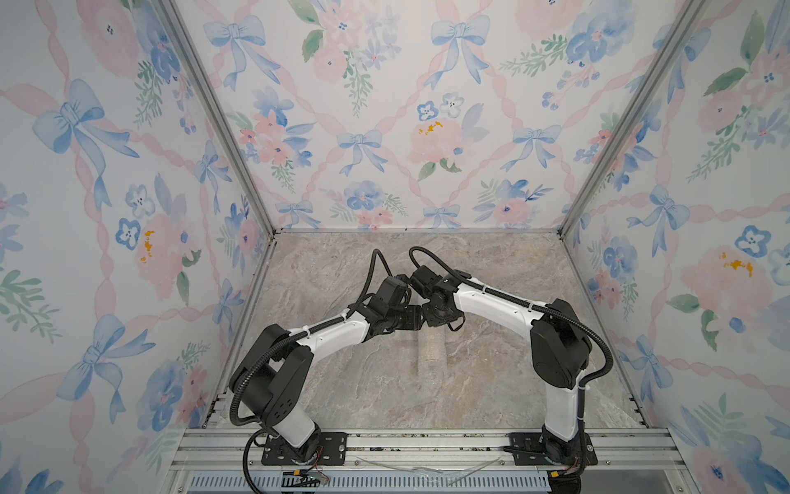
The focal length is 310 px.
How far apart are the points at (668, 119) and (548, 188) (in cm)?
36.9
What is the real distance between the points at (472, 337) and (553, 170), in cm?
63.4
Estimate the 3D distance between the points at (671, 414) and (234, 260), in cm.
129.8
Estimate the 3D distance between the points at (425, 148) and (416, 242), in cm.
35.5
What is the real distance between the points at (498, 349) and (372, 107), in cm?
80.7
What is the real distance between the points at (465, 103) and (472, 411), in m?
0.859
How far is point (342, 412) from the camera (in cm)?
81.1
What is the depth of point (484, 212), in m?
1.199
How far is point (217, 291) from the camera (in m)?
0.915
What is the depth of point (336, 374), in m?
0.869
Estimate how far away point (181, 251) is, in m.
0.758
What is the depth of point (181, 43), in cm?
73.5
